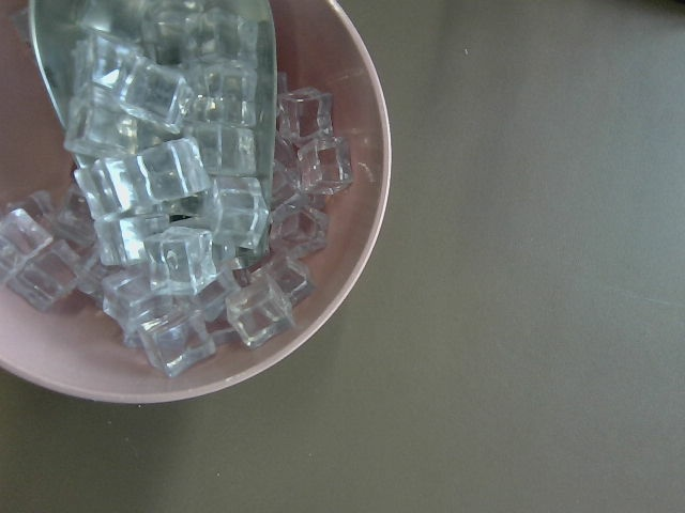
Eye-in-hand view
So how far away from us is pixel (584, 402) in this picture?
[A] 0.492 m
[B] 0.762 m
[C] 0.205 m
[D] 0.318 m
D
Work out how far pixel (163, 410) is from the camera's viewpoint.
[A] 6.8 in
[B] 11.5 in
B
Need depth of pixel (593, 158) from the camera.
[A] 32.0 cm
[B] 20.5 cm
A
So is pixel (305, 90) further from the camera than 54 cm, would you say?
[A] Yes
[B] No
B
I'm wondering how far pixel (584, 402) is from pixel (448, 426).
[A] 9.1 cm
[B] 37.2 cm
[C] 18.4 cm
A
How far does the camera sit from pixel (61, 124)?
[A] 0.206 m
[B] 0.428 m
A
